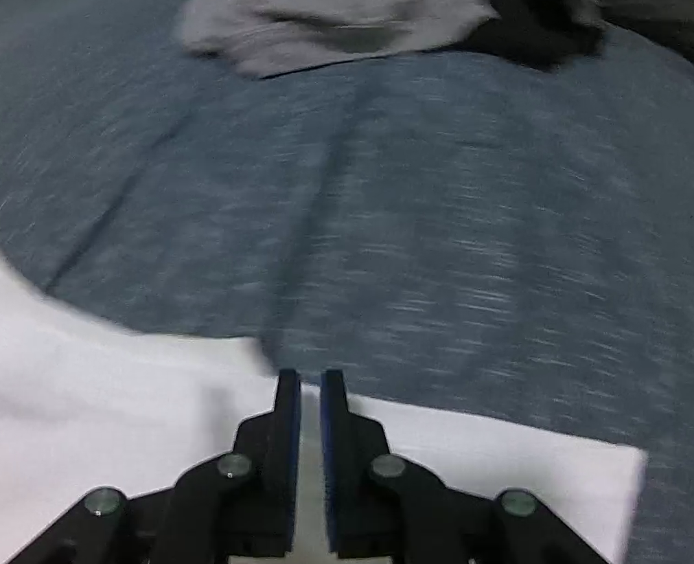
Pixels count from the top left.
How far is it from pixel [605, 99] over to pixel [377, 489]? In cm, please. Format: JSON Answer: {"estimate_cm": 41}
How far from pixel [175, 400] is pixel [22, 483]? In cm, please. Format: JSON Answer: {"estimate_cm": 8}
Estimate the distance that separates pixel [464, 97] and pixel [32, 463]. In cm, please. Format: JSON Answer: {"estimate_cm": 34}
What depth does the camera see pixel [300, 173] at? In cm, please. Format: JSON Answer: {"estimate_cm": 23}
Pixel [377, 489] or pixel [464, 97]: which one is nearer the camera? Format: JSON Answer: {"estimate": "pixel [377, 489]"}
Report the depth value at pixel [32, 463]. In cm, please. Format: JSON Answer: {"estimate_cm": 12}
